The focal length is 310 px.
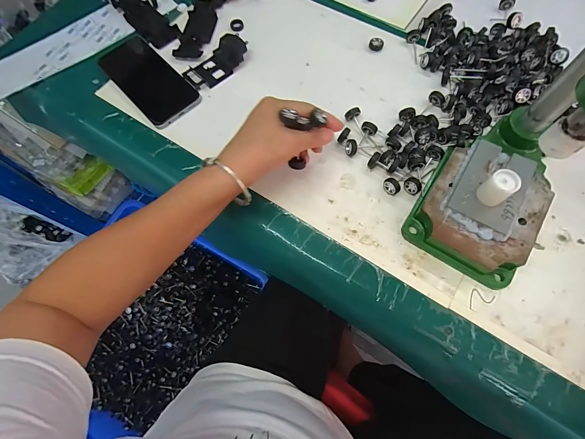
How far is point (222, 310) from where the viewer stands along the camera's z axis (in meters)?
0.862

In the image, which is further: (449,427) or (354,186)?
(449,427)

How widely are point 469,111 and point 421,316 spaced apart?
26.4 cm

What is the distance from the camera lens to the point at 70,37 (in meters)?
0.481

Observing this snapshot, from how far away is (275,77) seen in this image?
1.431ft

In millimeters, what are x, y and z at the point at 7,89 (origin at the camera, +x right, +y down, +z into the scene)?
(-398, -181, 438)

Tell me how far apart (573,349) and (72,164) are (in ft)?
2.956

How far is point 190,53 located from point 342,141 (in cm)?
27.1

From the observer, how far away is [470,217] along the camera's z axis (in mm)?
315

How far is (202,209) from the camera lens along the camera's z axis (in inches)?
11.54

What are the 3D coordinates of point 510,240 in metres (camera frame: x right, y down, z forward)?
(0.218, 0.021, 0.313)

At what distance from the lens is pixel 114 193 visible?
2.804ft

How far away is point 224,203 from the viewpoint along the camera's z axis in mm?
312

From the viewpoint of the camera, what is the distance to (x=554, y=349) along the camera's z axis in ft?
0.995

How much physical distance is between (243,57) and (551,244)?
0.449 meters

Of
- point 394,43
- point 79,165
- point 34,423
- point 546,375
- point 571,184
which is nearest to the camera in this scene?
point 34,423

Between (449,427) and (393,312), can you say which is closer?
(393,312)

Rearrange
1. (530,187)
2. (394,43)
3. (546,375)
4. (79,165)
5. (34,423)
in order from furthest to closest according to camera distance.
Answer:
(79,165) → (394,43) → (530,187) → (546,375) → (34,423)

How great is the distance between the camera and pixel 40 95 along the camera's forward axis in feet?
1.478

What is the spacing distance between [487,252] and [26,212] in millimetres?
1205

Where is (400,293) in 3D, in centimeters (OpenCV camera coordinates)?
(11.3, 7.7, 32.7)

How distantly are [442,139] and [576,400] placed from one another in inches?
11.41
